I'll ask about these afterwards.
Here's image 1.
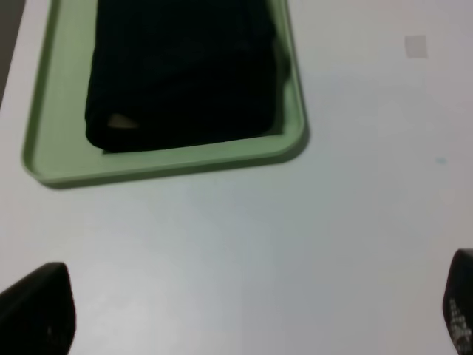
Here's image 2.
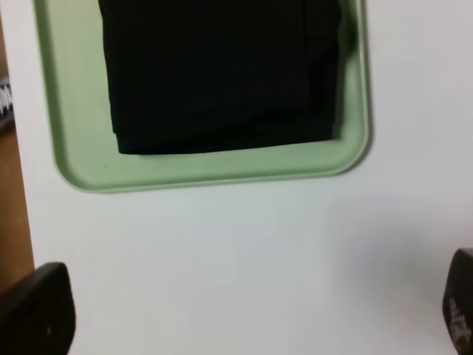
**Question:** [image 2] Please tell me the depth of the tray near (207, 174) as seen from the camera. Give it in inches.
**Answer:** 15.2 inches

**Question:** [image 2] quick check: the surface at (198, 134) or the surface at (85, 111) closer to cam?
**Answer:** the surface at (198, 134)

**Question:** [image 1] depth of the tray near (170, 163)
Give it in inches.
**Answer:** 16.3 inches

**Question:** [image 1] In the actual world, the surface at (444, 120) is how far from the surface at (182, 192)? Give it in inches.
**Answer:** 9.8 inches

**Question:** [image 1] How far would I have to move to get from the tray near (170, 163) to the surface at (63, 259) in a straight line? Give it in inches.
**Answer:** 4.8 inches

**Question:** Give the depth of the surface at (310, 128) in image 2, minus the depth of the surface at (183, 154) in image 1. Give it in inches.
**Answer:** -3.2 inches

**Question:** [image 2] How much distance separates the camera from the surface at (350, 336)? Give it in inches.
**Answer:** 15.0 inches

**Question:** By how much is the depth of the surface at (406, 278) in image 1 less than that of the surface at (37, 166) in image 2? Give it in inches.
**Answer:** 2.4 inches

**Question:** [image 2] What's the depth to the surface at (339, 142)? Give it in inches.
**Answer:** 14.3 inches

